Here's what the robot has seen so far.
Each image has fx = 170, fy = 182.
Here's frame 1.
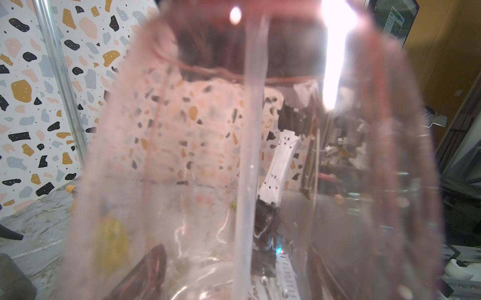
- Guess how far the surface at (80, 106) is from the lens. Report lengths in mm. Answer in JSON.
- {"answer_mm": 683}
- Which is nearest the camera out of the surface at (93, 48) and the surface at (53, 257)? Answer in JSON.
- {"answer": "surface at (53, 257)"}
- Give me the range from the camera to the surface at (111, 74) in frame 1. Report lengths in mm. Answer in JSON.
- {"answer_mm": 636}
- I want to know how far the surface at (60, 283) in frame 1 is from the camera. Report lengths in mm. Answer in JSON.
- {"answer_mm": 366}
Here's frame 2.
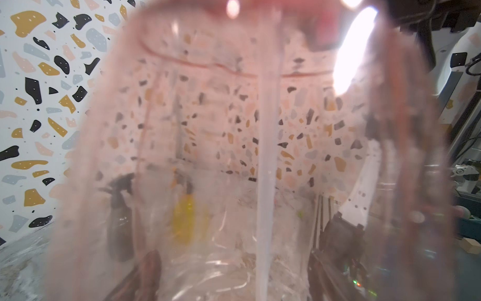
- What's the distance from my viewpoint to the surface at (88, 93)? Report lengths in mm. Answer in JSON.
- {"answer_mm": 541}
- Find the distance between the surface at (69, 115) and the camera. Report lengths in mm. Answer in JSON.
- {"answer_mm": 505}
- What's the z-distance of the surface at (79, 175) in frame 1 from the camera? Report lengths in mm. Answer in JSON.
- {"answer_mm": 746}
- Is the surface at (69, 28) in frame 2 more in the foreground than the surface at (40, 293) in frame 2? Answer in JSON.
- {"answer": false}
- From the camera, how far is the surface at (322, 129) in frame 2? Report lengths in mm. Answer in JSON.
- {"answer_mm": 604}
